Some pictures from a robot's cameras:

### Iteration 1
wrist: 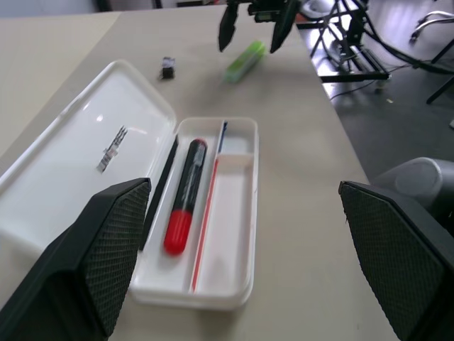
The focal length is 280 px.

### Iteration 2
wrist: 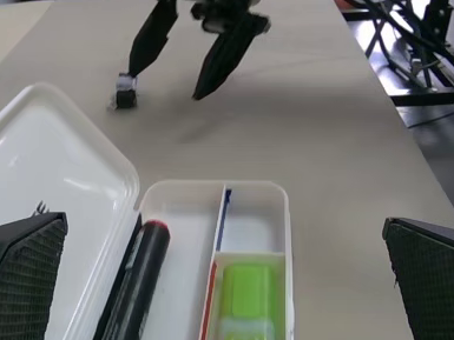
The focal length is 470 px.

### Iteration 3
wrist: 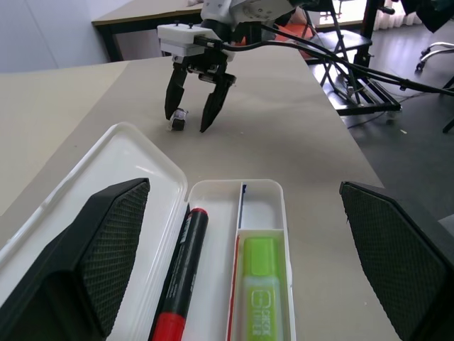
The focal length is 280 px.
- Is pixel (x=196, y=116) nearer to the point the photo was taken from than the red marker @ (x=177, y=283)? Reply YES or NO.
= NO
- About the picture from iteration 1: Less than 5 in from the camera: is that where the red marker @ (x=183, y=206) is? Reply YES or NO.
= NO
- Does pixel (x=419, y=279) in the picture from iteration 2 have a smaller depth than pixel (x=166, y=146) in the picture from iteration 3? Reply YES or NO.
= YES
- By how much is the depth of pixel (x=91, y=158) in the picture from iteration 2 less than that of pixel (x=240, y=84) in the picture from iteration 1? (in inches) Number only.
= 4.8
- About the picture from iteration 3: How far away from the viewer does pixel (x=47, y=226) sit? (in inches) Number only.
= 6.2
